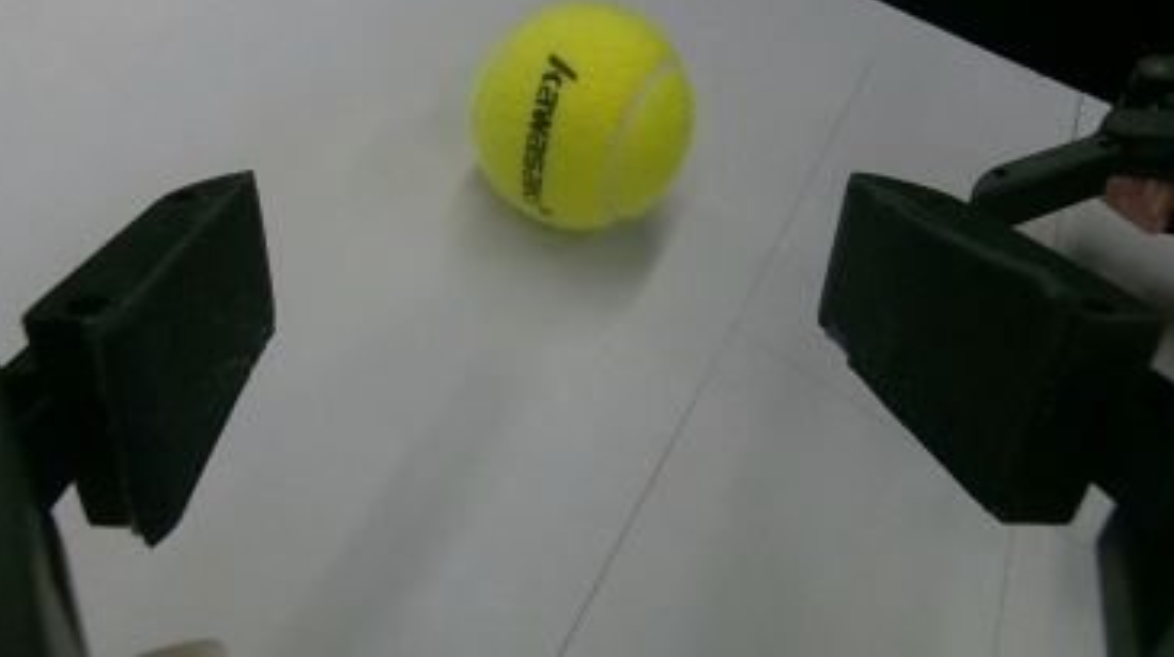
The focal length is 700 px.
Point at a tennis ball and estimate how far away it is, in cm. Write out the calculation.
Pixel: (582, 107)
Endpoints: (583, 4), (583, 229)
Apparent span = 229 − 4 = 225 px
Physical span ≈ 6.2 cm
Distance = focal length × physical span ÷ apparent span = 700 × 6.2 ÷ 225 = 19.3 cm
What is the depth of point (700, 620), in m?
0.164
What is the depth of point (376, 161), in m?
0.233
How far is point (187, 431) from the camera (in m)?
0.079
